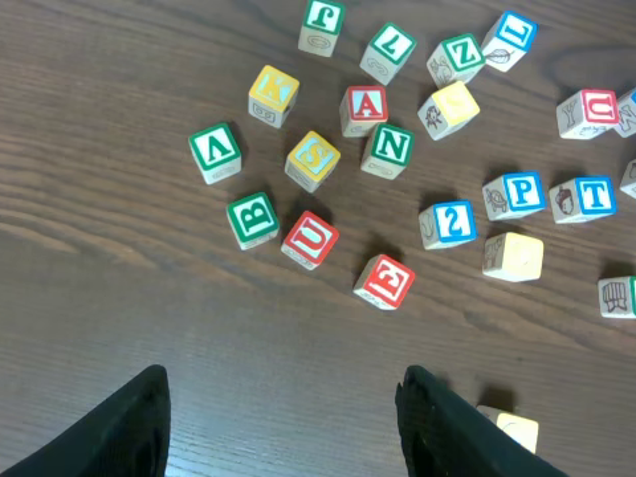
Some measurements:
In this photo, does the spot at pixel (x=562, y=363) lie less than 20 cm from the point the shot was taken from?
no
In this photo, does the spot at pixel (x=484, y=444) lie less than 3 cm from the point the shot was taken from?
no
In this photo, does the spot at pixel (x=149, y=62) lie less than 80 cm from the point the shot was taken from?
yes
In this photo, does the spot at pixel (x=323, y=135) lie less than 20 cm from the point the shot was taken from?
no
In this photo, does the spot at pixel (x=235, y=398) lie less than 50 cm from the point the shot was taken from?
yes
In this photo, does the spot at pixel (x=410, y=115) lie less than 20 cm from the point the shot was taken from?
no
